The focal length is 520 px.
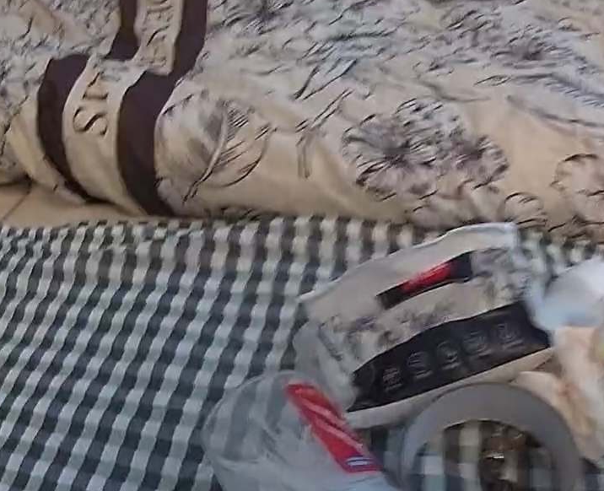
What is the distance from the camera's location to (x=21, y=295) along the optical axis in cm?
35.1

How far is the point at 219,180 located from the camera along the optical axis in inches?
15.08

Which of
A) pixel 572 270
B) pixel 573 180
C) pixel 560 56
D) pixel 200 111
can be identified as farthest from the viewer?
pixel 560 56

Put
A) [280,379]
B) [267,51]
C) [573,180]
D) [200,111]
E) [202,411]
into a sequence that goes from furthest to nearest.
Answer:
[267,51] > [200,111] > [573,180] > [202,411] > [280,379]

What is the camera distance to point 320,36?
528 mm

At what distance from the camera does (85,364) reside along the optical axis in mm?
299

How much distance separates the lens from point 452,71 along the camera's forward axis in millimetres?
431

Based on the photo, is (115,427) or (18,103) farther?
(18,103)

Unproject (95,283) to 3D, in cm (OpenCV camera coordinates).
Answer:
(-15.1, 2.3, 36.0)

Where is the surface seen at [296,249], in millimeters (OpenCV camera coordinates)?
(-4, 3, 365)

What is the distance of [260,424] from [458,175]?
23.6 cm

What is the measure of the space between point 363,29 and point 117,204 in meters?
0.310

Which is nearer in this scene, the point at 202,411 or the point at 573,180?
the point at 202,411

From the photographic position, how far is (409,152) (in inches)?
14.34

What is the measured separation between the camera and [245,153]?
1.233 feet

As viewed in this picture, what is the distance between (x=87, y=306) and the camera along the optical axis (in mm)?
342

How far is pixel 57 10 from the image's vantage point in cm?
58.7

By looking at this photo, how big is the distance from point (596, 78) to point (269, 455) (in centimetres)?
43.8

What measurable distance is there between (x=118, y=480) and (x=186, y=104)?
0.945ft

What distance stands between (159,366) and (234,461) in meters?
0.116

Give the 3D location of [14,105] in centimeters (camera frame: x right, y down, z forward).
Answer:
(-25.5, -13.7, 40.7)

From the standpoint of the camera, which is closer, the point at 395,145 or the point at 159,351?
the point at 159,351

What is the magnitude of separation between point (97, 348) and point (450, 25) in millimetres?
470
